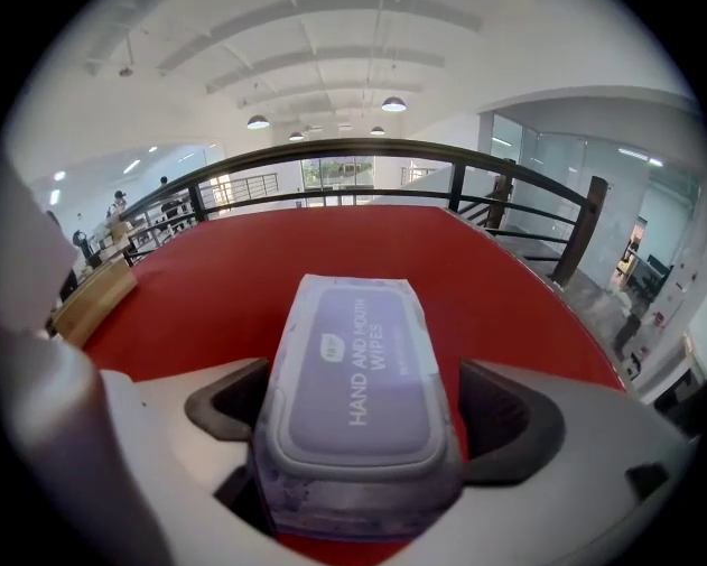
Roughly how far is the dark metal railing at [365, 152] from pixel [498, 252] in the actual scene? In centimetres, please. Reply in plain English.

Straight-line distance, the dark metal railing at [365, 152] to pixel [498, 252]: 65.4 cm.

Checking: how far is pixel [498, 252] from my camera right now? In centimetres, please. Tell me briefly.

The depth of pixel [498, 252] is 32.1 cm.

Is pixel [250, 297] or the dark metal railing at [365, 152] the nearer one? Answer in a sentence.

Between pixel [250, 297] and the dark metal railing at [365, 152], the one that comes first in depth is pixel [250, 297].

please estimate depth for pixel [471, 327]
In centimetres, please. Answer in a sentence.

From where the picture was taken, pixel [471, 327] is about 17.6 cm away.

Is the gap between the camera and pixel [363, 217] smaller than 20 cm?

No

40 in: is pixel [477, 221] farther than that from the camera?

Yes

